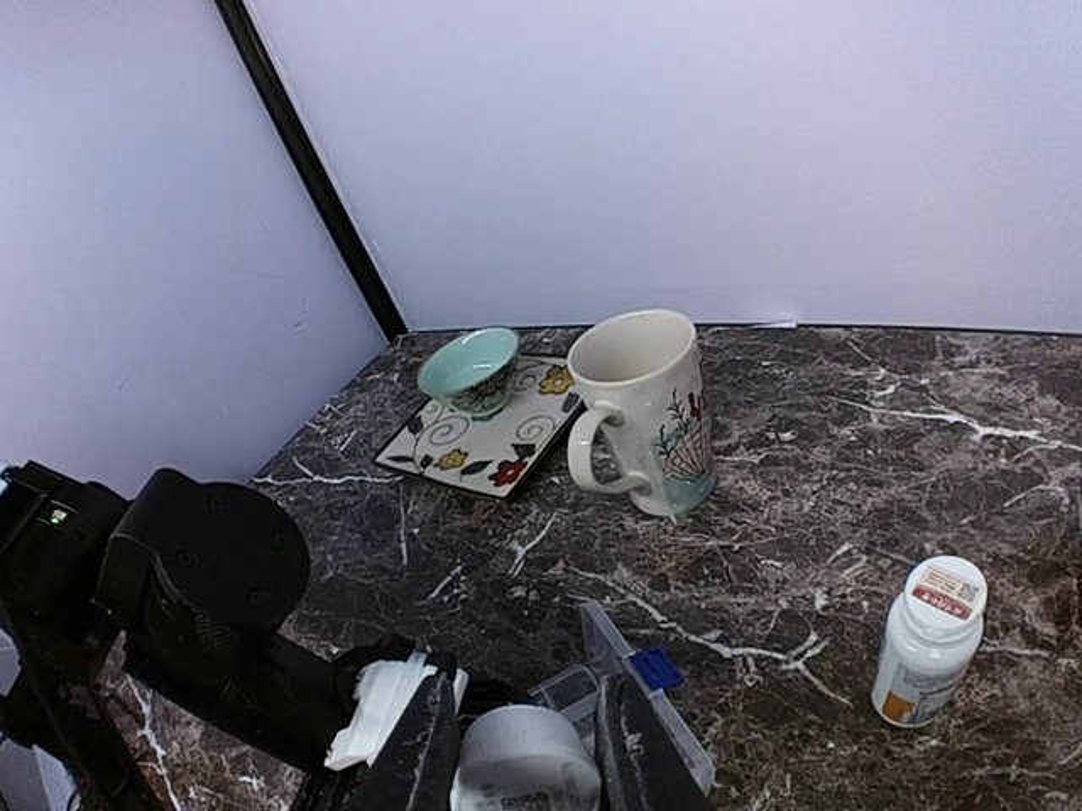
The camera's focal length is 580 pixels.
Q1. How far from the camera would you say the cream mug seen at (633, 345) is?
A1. About 42.9cm.

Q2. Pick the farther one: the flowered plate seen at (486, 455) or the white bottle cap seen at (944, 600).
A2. The flowered plate.

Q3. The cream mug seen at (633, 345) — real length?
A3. About 15.4cm.

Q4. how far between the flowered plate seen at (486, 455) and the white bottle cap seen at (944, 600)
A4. About 44.1cm.

